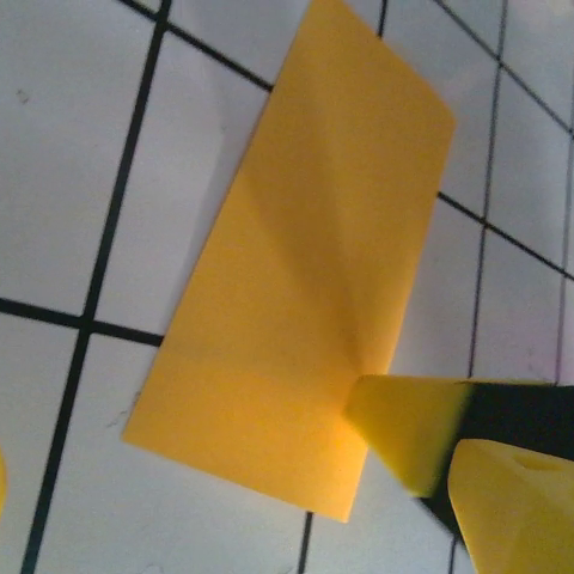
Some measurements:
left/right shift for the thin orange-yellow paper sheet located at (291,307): right: 25 millimeters
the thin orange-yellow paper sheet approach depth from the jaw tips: 86 millimeters
